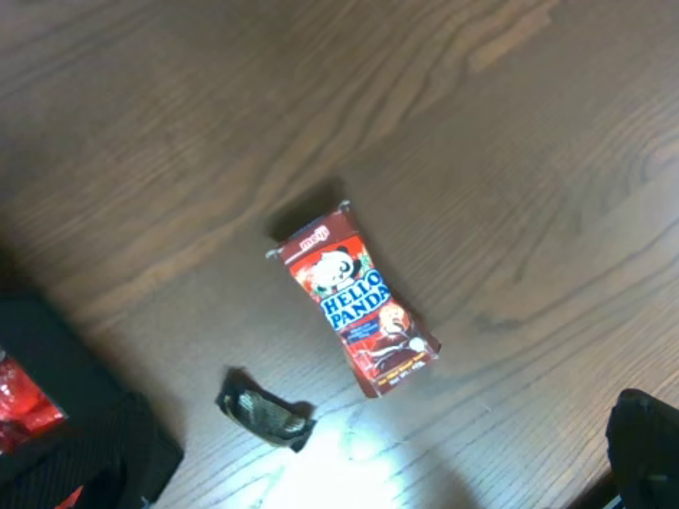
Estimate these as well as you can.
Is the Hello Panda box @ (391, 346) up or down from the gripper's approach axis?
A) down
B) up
A)
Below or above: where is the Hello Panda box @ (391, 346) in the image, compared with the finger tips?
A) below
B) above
B)
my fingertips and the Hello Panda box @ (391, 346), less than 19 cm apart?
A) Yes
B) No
B)
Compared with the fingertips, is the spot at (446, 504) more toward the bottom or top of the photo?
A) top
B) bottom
B)
